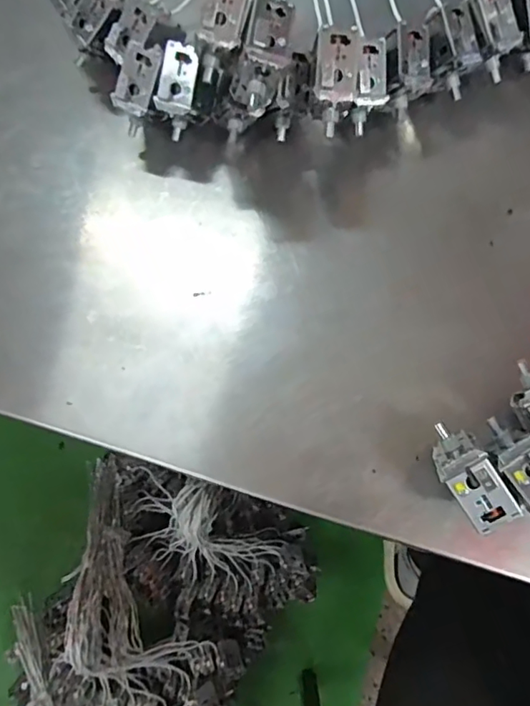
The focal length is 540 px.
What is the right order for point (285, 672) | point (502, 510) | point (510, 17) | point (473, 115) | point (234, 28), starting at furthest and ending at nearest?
point (285, 672) → point (473, 115) → point (510, 17) → point (234, 28) → point (502, 510)

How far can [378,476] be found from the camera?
298 millimetres

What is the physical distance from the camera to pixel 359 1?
1.192ft

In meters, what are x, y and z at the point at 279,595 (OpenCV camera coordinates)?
(0.022, 0.370, 0.815)

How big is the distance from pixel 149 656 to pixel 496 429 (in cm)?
72.3

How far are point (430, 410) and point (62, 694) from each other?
2.542 ft

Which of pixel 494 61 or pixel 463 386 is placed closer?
pixel 463 386

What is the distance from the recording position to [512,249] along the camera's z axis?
33.3 cm

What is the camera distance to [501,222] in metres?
0.342

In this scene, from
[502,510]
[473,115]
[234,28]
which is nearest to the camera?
[502,510]

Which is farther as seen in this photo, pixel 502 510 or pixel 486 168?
pixel 486 168

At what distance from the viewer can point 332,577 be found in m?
0.869

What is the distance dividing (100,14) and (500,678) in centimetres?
56.5

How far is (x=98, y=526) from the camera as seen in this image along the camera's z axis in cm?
76.7

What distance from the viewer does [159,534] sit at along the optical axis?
0.860 metres

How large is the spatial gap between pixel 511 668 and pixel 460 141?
409 mm

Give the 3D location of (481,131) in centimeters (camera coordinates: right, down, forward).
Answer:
(14.8, -15.2, 36.7)

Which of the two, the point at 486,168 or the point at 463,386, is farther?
the point at 486,168

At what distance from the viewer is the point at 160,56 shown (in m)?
0.329

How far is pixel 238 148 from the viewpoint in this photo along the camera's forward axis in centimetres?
38.1

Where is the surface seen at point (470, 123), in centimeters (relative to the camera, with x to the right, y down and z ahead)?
(14.2, -15.8, 36.8)

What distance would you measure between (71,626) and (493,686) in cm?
51.3

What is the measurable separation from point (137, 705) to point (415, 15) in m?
0.895
